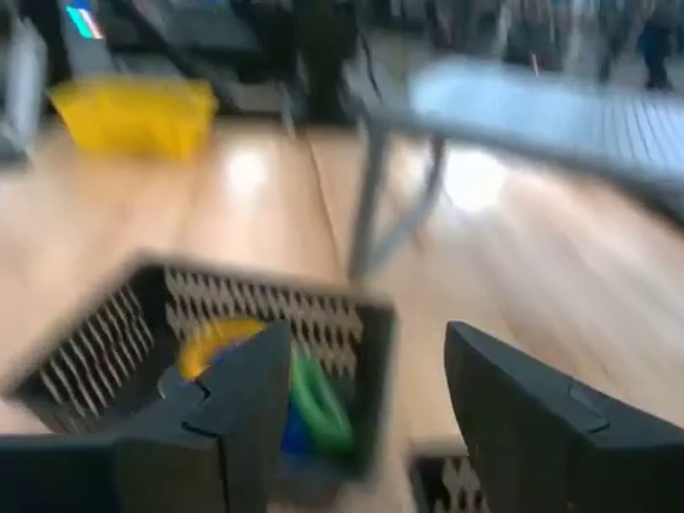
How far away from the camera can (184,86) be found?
2.011 feet

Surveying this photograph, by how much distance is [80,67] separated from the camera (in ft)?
2.163

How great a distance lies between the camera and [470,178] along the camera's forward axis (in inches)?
23.47

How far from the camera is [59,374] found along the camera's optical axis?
0.680ft

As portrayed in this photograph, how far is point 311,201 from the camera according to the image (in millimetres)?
491

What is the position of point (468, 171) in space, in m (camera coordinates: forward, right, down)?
(0.615, 0.166, -0.112)

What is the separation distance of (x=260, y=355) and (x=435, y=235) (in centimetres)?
38.7

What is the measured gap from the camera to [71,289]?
1.076ft

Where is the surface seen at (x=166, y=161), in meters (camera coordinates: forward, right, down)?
(0.545, -0.209, -0.112)

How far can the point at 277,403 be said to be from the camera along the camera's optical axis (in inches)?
3.40

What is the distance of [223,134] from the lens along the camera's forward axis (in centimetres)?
64.4

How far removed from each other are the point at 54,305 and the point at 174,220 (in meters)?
0.141

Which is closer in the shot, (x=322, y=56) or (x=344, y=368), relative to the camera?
(x=344, y=368)

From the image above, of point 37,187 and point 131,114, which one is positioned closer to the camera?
point 37,187

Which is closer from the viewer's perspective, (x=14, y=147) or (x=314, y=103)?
(x=14, y=147)

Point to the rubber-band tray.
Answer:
(197, 346)

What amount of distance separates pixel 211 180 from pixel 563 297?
14.63 inches

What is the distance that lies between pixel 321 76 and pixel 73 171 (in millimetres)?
340
